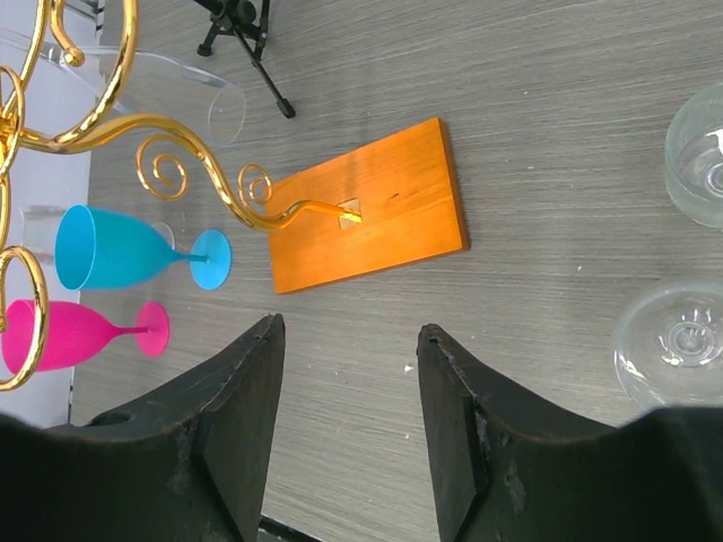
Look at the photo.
1. my fingertips and the blue plastic goblet, less than 20 in apart? Return JSON.
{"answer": true}
